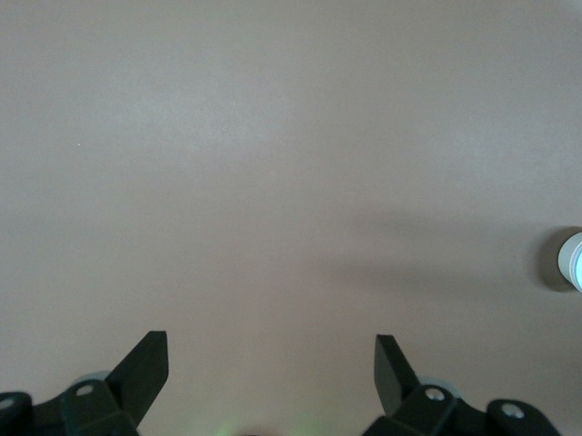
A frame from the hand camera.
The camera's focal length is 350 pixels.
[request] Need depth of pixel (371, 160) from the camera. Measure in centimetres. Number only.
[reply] 60.3
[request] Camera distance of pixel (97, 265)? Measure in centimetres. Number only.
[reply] 65.2
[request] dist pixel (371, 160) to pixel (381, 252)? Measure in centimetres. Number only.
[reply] 16.5
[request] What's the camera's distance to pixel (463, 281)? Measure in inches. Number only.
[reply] 24.8
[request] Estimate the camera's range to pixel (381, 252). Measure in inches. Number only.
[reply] 24.7
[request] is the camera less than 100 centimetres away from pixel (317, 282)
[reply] yes
